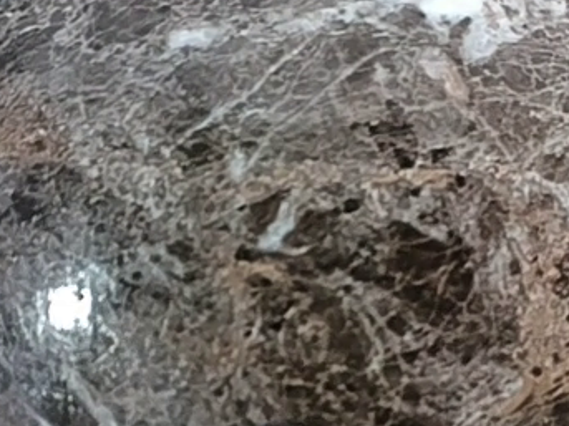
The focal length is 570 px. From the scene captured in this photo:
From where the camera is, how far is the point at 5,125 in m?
0.10

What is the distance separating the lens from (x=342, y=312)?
97mm

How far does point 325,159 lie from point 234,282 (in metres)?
0.03

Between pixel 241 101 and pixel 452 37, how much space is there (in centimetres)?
4.3

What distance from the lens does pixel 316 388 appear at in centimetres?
9.5

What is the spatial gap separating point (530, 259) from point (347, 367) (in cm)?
4.0

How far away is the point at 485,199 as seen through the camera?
101 mm

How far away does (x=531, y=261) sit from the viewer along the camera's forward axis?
99mm

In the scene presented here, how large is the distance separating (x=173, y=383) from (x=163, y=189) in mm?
34

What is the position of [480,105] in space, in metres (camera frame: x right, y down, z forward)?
(0.037, -0.021, 0.104)

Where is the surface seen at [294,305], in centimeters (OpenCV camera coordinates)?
(0.2, 1.6, 9.7)

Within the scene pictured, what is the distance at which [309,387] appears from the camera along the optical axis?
0.312ft

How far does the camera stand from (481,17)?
107 millimetres

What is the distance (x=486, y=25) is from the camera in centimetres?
10.7

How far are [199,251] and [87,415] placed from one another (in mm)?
36

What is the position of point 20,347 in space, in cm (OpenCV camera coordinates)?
(-4.9, 2.4, 9.5)

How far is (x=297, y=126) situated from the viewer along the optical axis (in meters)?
0.10
